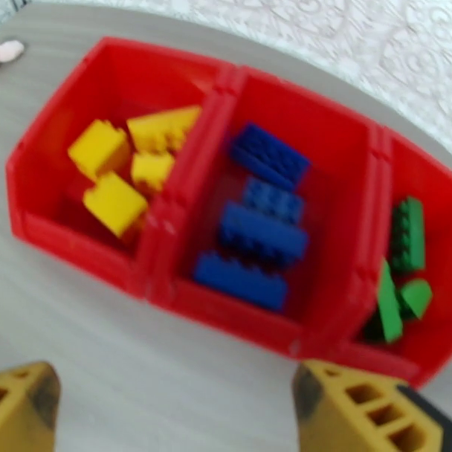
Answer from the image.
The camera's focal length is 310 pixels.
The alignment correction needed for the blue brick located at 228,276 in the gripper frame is 2.9 cm right and 3.5 cm down.
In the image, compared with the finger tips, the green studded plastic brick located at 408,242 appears higher.
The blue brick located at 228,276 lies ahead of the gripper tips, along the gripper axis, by 10.6 cm.
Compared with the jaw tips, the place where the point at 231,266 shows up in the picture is higher.
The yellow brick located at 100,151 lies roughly 19.4 cm from the fingertips.
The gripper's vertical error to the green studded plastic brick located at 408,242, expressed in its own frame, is 2.1 cm down.
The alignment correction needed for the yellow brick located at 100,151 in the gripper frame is 6.5 cm left and 3.0 cm up.
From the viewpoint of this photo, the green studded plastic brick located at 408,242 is 20.6 cm away.
